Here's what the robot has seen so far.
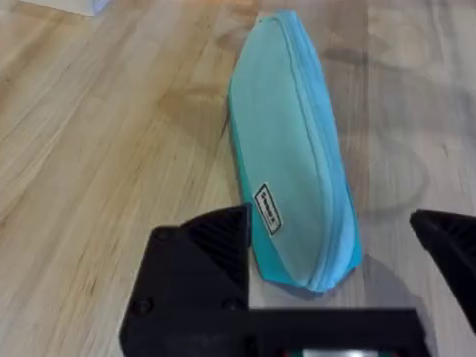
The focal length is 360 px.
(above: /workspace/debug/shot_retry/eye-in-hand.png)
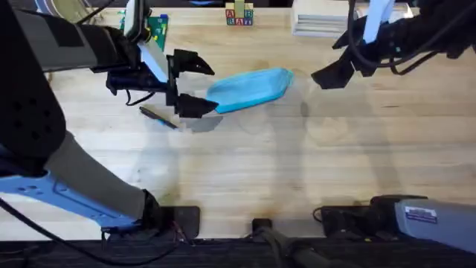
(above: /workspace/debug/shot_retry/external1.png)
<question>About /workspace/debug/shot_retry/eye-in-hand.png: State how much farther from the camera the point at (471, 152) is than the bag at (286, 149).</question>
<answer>Around 10.5 cm.</answer>
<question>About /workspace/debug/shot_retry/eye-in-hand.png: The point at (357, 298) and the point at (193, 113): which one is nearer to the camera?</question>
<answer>The point at (357, 298).</answer>
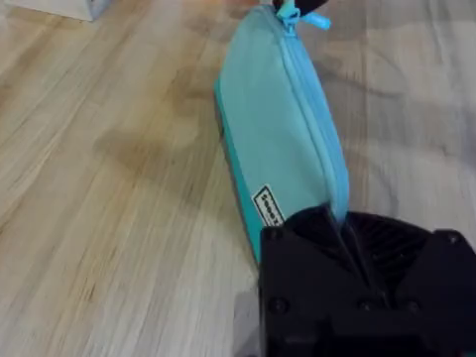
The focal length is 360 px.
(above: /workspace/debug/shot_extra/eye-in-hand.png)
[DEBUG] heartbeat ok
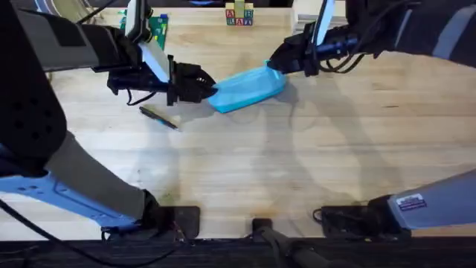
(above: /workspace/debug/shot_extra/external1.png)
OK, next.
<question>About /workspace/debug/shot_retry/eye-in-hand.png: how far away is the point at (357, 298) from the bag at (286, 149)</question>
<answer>Around 12.0 cm.</answer>
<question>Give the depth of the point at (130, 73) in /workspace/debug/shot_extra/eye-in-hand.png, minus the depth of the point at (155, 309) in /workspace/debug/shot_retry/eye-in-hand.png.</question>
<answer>27.3 cm.</answer>
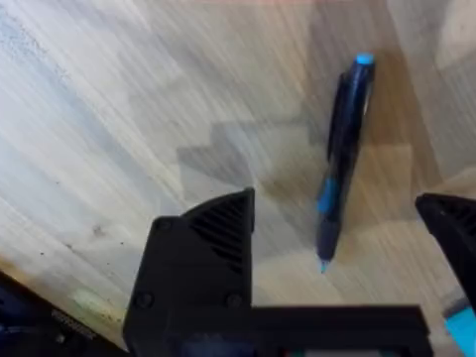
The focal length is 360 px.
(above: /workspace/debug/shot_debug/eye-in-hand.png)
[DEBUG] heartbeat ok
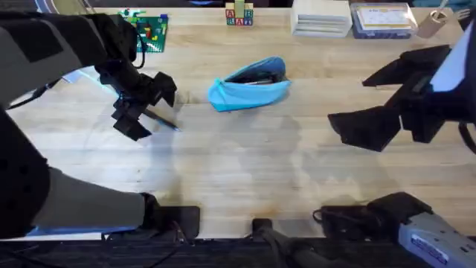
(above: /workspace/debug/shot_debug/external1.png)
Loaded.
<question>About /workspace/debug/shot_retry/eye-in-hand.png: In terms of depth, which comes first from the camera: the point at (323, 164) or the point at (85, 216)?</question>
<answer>The point at (323, 164).</answer>
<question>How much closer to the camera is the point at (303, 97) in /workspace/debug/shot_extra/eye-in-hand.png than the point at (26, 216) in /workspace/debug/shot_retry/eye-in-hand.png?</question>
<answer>7.0 cm.</answer>
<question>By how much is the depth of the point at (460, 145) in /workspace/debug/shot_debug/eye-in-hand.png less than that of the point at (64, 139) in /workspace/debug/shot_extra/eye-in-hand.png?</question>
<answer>14.0 cm.</answer>
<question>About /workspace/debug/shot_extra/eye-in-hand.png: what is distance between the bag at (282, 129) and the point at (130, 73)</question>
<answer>Around 22.3 cm.</answer>
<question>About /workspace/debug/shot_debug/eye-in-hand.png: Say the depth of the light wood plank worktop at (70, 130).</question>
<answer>Around 19.1 cm.</answer>
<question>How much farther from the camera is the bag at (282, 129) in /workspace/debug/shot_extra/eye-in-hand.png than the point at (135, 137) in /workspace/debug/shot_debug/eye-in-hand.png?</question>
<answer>2.9 cm.</answer>
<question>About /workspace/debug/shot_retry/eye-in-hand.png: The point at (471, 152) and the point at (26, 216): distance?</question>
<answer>Around 38.8 cm.</answer>
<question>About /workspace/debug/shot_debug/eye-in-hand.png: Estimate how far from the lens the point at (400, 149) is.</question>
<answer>Around 19.0 cm.</answer>
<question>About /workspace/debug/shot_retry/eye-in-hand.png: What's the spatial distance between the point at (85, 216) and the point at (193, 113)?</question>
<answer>Around 13.4 cm.</answer>
